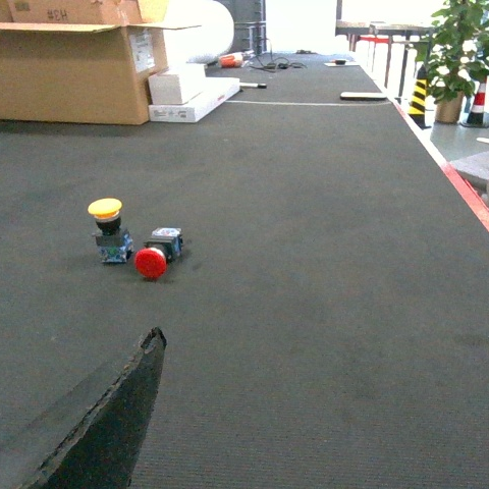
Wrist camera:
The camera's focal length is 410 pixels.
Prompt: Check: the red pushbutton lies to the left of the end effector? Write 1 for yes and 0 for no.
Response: 1

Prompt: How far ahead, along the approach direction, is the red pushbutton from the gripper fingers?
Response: 33.7 centimetres.

